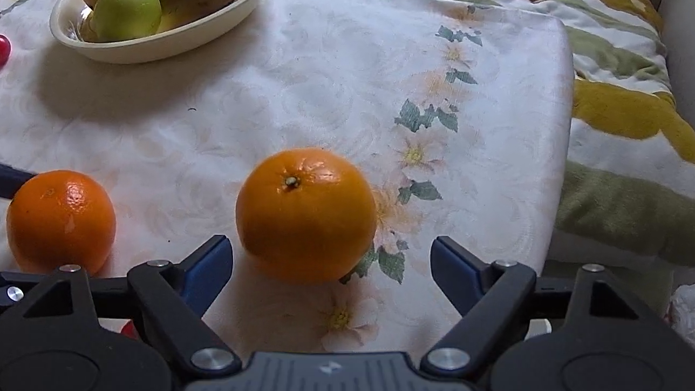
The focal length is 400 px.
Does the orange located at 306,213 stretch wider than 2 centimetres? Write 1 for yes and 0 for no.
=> 1
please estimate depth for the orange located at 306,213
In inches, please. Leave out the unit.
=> 5.5
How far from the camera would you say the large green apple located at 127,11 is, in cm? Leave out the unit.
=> 23.1
